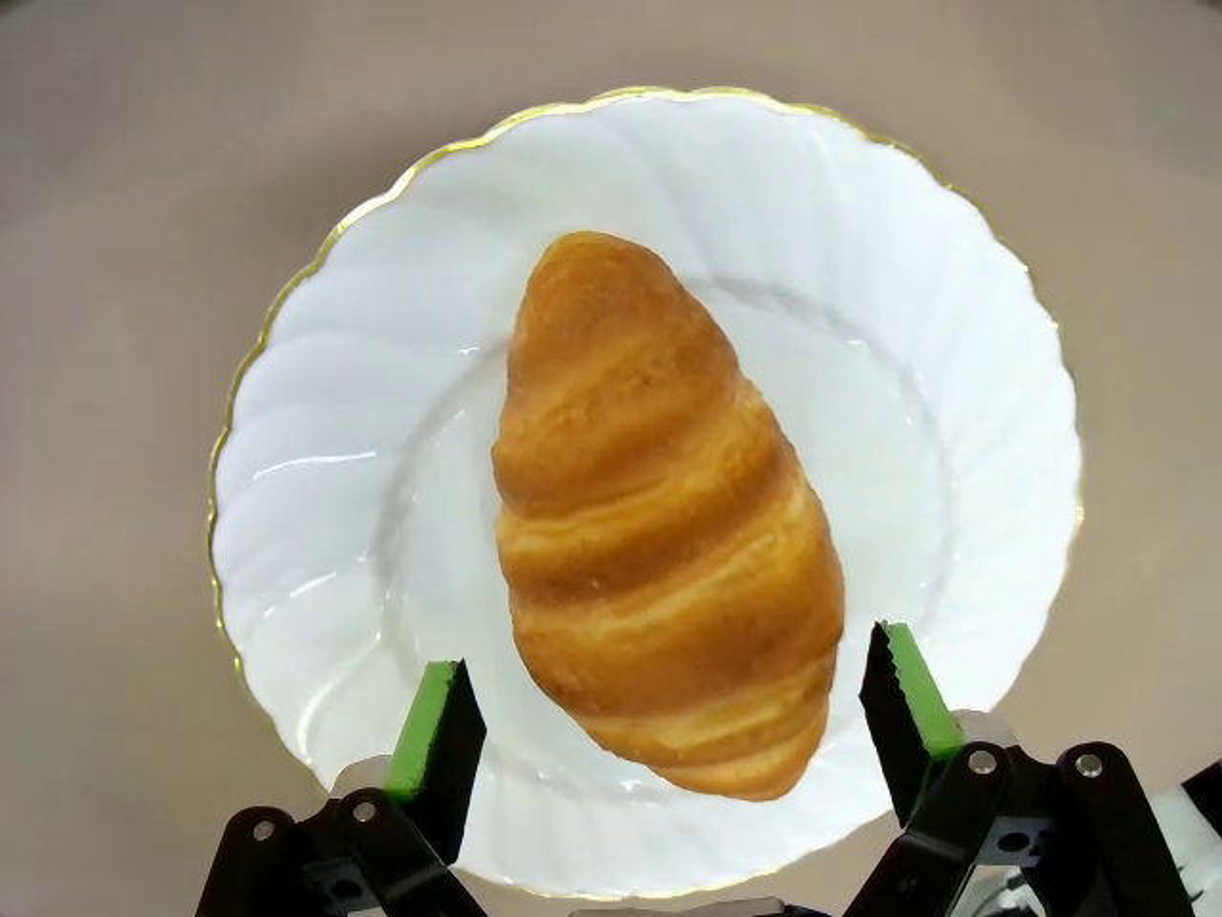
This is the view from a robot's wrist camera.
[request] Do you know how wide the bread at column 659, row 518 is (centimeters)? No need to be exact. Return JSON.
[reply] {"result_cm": 6}
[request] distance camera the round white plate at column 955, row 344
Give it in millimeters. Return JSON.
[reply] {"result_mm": 147}
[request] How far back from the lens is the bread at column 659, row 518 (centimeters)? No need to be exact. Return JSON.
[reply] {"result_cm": 12}
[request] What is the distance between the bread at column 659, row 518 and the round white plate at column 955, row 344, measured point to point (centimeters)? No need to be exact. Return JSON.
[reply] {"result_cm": 9}
